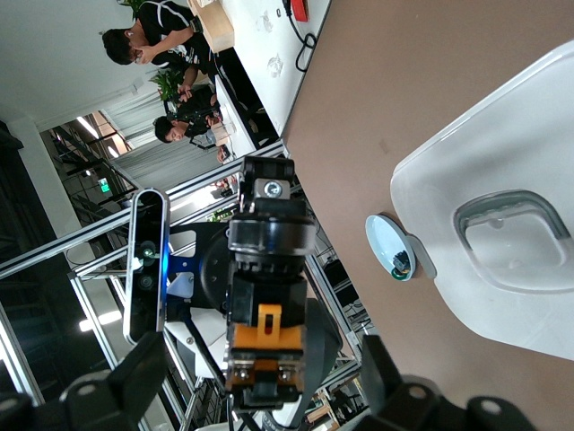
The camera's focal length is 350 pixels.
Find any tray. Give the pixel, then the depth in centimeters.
[501, 153], 26.9 centimetres

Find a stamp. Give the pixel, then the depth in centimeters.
There isn't a stamp in this view.

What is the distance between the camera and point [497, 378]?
72.3 centimetres from the camera.

